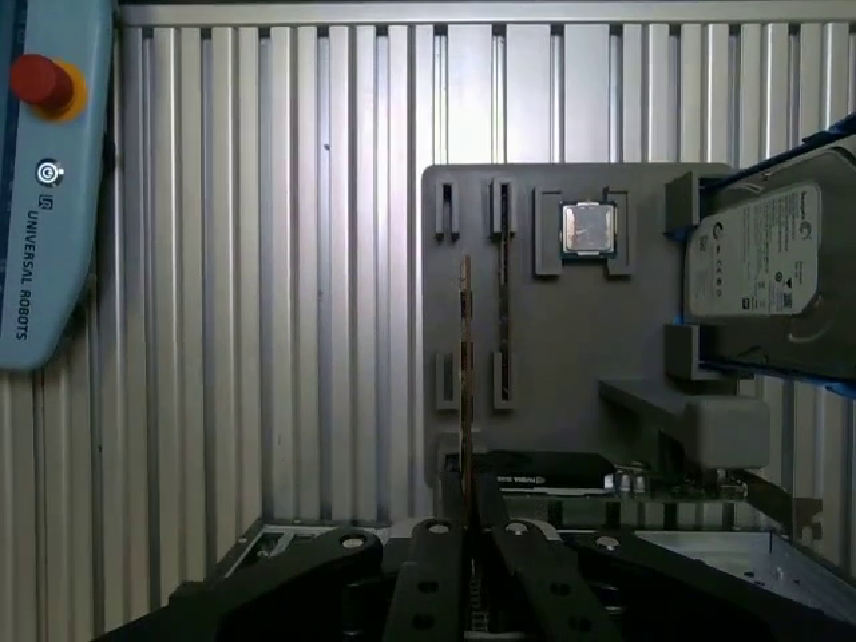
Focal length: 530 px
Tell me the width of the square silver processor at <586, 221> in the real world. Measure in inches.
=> ~1.3 inches
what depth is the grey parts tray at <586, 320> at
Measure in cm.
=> ~34.7 centimetres
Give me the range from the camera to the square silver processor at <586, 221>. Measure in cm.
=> ~33.4 centimetres
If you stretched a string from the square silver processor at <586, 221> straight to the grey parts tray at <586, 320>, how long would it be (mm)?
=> ~64 millimetres
